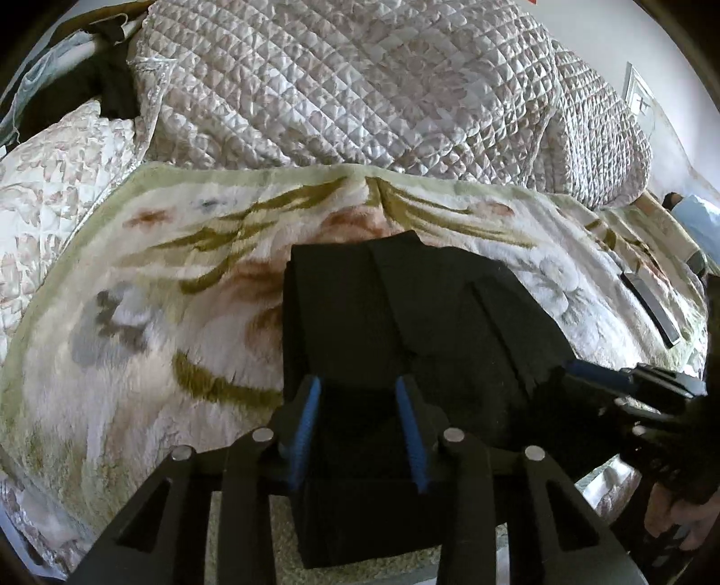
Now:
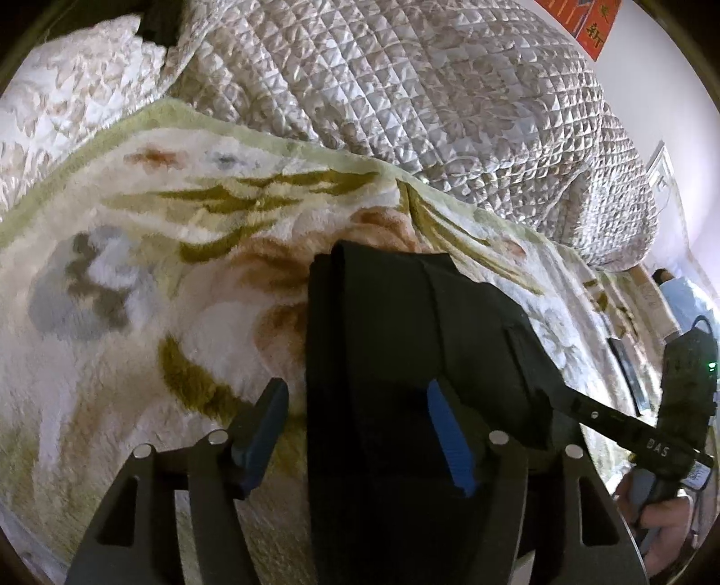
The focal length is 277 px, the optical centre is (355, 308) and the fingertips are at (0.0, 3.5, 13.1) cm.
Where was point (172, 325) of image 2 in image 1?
[181, 342]
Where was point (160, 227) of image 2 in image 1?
[162, 272]
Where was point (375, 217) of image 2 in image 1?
[341, 217]
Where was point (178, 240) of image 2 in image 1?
[177, 279]
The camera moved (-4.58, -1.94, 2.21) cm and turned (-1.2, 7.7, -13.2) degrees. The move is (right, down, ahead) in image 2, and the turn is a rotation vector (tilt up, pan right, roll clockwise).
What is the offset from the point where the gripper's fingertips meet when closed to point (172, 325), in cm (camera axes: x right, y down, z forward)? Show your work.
In image 1: (181, 342)
Lens distortion: too large to triangulate
Depth by eye ≈ 12.2 cm
Right of the camera ≈ -9.6 cm
Down from the camera ≈ 0.9 cm
From the fingertips = (right, down, depth) - fingertips = (-9.6, 0.9, 12.2) - (0.0, 3.5, 13.1) = (-9.6, -2.6, -0.9) cm
Between the fingers? no
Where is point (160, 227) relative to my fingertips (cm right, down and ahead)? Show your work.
In image 1: (162, 272)
Lens distortion: too large to triangulate
Depth by eye ≈ 15.1 cm
Right of the camera ≈ -13.5 cm
Down from the camera ≈ -5.7 cm
From the fingertips = (right, down, depth) - fingertips = (-13.5, -5.7, 15.1) - (0.0, 3.5, 13.1) = (-13.5, -9.2, 2.0) cm
Between the fingers? no
